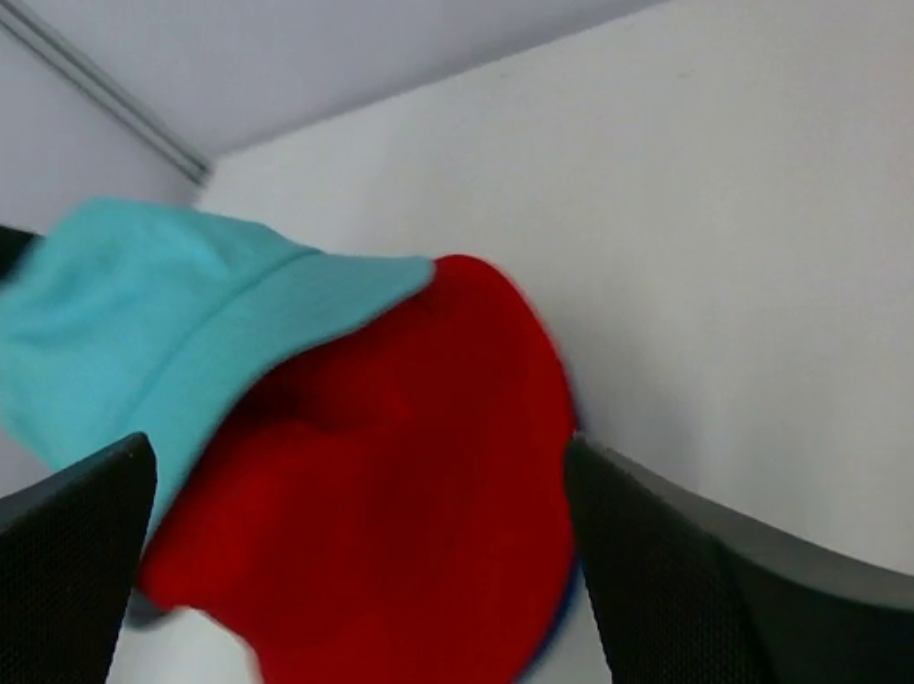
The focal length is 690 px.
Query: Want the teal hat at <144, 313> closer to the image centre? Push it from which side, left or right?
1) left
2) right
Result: 1)
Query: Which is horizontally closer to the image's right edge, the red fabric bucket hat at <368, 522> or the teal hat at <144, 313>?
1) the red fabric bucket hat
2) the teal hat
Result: 1)
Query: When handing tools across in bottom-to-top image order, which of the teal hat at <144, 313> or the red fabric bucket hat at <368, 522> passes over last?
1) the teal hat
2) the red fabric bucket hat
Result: 1)
